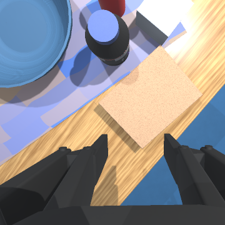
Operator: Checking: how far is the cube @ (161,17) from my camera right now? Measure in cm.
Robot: Maybe 22.3 centimeters.
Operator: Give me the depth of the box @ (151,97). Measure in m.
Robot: Maybe 0.260 meters.
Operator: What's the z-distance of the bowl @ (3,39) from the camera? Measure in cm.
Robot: Depth: 29.6 centimeters.
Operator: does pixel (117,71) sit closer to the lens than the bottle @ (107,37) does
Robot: no
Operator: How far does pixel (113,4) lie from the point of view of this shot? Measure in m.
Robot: Roughly 0.229 meters.
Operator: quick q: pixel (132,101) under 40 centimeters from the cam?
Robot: yes
